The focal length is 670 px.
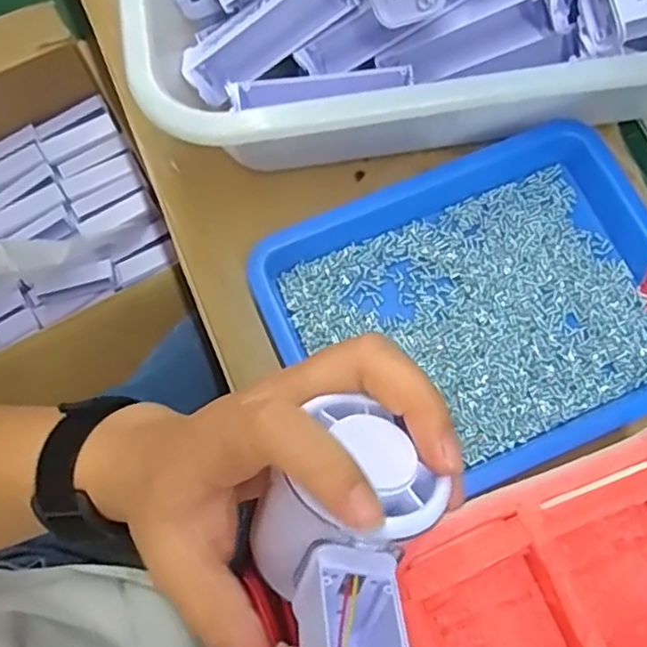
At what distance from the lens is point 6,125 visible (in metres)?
0.96

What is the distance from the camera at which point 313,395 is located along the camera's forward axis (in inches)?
9.04

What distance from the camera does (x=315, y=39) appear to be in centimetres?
38.1

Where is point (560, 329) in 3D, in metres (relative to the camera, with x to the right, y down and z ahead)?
(0.133, 0.004, 0.370)

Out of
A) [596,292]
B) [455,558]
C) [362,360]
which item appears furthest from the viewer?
[596,292]

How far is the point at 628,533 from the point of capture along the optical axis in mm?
313

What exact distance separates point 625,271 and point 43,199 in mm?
791

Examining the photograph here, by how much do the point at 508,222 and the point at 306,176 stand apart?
0.420 feet

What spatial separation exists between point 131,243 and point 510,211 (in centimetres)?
65.2

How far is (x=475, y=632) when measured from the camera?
30.5cm

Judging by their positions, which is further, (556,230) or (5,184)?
(5,184)

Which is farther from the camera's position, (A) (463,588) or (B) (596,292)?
(B) (596,292)

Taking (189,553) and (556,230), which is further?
(556,230)

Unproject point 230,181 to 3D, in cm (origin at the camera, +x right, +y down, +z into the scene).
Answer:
(-5.8, -8.8, 43.8)

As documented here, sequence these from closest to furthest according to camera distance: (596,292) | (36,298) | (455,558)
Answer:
1. (455,558)
2. (596,292)
3. (36,298)

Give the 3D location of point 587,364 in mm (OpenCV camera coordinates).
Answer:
(146, 23, 361)

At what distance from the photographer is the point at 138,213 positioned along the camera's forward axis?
0.93 m

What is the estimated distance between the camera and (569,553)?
1.025 feet

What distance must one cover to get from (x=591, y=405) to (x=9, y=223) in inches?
32.46

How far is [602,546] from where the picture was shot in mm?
312

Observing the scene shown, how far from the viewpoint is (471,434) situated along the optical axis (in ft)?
1.15

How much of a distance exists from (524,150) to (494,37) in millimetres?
63

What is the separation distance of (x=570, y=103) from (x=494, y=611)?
28.9cm
